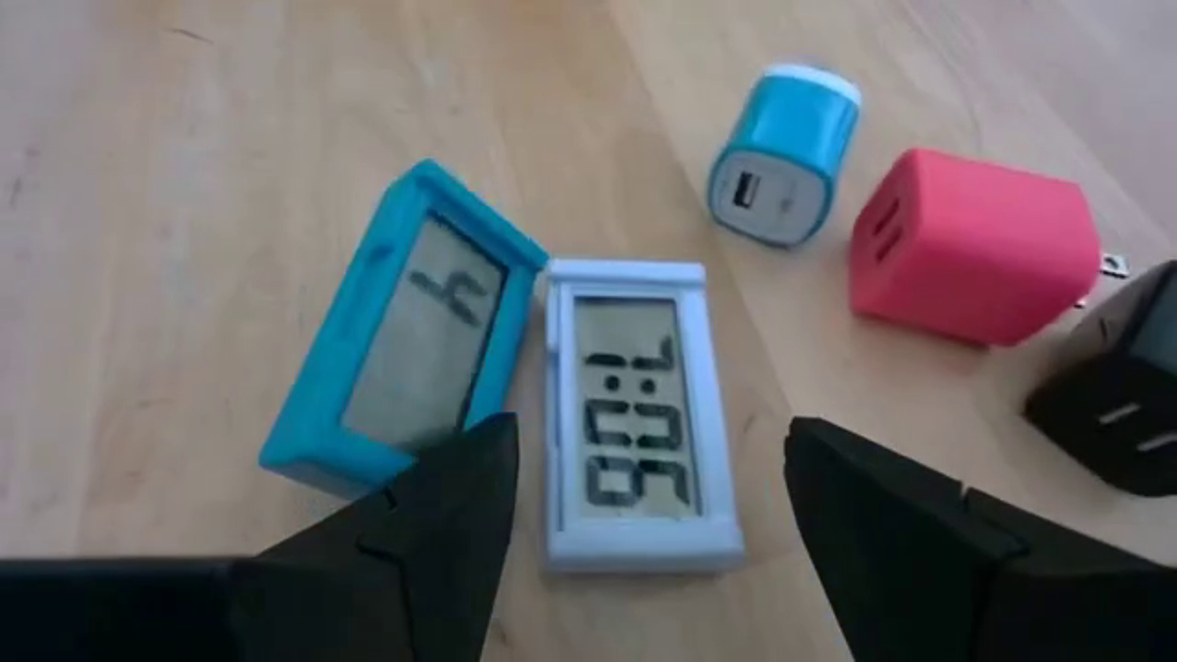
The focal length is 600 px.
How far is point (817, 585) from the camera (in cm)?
11.5
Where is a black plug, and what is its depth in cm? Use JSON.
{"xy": [1113, 376], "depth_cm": 11.9}
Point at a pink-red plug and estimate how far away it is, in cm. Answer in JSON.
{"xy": [971, 247], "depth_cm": 12.4}
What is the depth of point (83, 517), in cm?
10.6
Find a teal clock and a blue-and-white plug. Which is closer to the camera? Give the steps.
Teal clock: pixel (407, 331), depth ≈ 10.9 cm
Blue-and-white plug: pixel (784, 155), depth ≈ 13.5 cm
Compare the depths: 10.9 < 13.5
Answer: teal clock
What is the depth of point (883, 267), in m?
0.136
